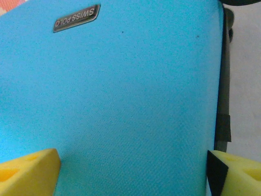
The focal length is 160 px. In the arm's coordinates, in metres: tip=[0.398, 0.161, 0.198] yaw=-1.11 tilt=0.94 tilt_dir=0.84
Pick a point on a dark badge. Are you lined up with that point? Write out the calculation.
Dark badge: at (76, 18)
Spot straight below the gripper: (131, 159)
Offset right in the picture ≈ -0.052 m
Offset up in the picture ≈ 0.130 m
Picture right, in the arm's axes = (cos(yaw), sin(yaw)) = (cos(-1.11), sin(-1.11)) = (0.445, -0.896)
Picture up, in the arm's axes = (-sin(yaw), cos(yaw)) = (0.896, 0.445)
Move = offset right × picture right + offset up × picture up = -0.052 × (0.445, -0.896) + 0.130 × (0.896, 0.445) = (0.093, 0.104) m
New position = tip + move = (0.398, 0.161) + (0.093, 0.104) = (0.491, 0.265) m
Length of the move = √(0.093² + 0.104²) = 0.140 m
Lined up (within 0.02 m)? 0.140 ≥ 0.02, so no
